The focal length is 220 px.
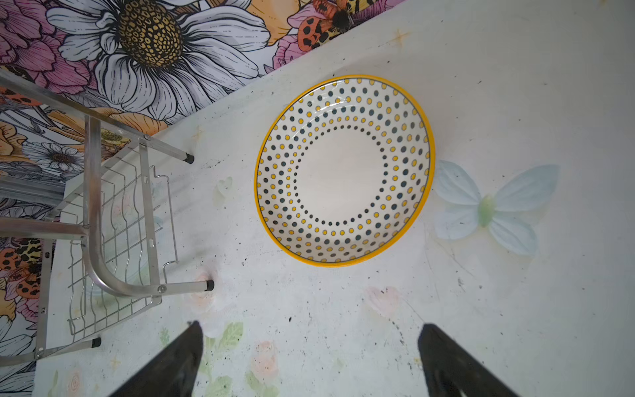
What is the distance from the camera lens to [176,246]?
0.41 m

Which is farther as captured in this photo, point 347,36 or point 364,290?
point 347,36

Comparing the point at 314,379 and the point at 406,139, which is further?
the point at 314,379

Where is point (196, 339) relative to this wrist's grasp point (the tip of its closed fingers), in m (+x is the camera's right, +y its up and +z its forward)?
(-0.044, 0.003, -0.007)

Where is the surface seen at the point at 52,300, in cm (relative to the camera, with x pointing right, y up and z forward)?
(-64.3, -20.7, 55.0)

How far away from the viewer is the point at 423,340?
9.0 centimetres

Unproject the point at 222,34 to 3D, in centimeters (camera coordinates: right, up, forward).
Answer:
(-13.3, 24.7, 33.3)

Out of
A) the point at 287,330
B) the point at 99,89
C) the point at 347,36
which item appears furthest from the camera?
the point at 99,89

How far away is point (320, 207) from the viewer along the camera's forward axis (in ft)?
0.89

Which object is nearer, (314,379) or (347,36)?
(314,379)

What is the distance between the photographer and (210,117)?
431 mm

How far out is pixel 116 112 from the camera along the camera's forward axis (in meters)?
0.44

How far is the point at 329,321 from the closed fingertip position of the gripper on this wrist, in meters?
0.19

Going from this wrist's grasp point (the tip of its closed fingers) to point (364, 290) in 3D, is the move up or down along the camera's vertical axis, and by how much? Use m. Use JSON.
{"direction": "down", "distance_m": 0.038}

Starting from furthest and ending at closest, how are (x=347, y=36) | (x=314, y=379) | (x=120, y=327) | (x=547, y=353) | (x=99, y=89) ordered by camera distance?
(x=120, y=327) > (x=99, y=89) > (x=347, y=36) > (x=314, y=379) > (x=547, y=353)

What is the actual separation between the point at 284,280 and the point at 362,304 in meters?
0.11

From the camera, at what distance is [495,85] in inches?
9.72

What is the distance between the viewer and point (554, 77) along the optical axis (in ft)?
0.75

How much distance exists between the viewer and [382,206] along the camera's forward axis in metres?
0.24

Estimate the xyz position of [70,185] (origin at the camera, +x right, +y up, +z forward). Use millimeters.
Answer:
(-676, 67, 624)

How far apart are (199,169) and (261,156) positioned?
0.19 metres

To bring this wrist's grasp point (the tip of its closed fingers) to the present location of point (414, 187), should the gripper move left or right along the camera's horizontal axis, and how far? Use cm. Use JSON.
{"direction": "right", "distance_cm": 10.2}

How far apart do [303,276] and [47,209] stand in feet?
2.77

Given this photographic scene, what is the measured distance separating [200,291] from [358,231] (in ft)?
0.83

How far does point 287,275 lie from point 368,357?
5.22 inches

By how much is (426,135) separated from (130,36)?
1.370 ft

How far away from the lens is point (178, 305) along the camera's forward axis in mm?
376
